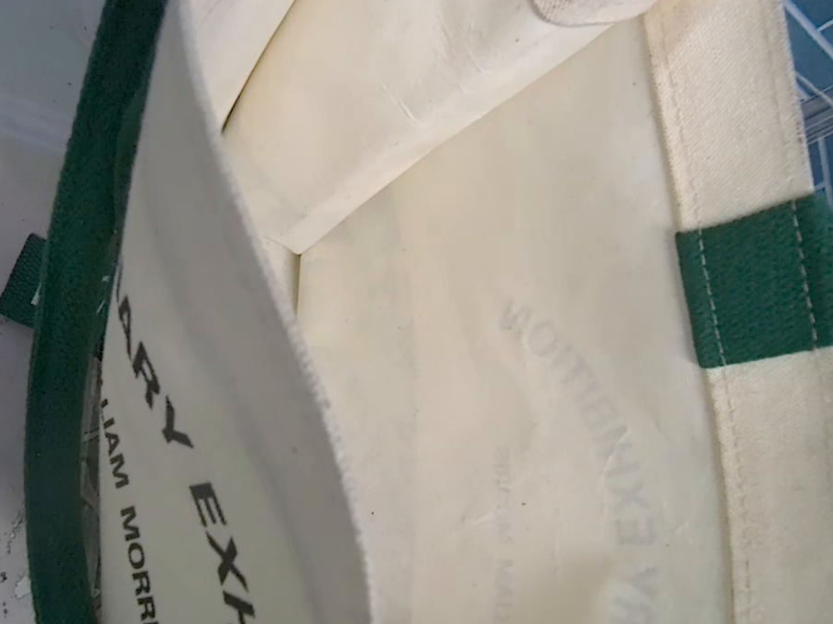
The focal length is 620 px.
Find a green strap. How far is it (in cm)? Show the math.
Position in the image: (763, 266)
Edges: (757, 212), (784, 353)
Size in pixels = sqrt((784 - 757)^2 + (353 - 212)^2) = 144 px
Physical size ≈ 3.6 cm
Depth = focal length * physical size / size in pixels = 620 * 3.6 / 144 = 15.5 cm
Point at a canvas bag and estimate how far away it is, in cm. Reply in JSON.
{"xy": [440, 301], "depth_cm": 25.6}
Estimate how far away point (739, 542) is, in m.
0.182
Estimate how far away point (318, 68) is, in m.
0.191
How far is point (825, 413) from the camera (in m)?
0.165
